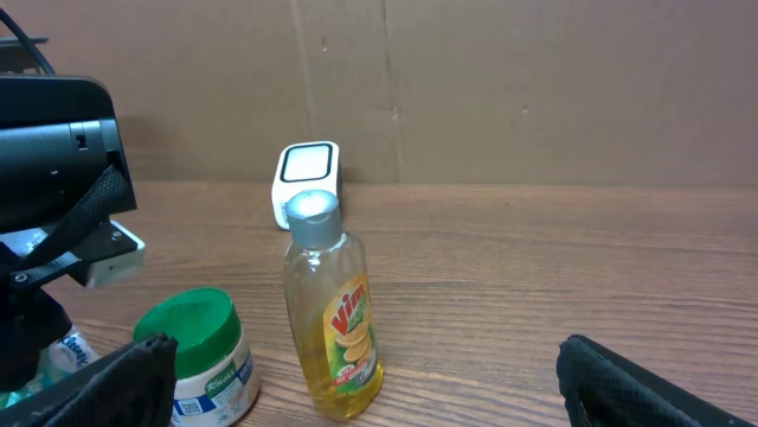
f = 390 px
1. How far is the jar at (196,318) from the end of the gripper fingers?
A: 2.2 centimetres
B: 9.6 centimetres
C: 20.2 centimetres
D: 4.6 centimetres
C
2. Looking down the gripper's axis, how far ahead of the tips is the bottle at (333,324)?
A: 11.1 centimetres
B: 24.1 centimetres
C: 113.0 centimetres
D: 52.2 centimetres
A
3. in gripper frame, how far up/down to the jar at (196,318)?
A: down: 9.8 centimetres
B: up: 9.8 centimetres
A
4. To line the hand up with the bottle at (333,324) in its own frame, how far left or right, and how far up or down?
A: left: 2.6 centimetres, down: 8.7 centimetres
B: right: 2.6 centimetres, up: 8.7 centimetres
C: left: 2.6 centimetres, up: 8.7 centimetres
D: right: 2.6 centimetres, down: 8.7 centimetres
A
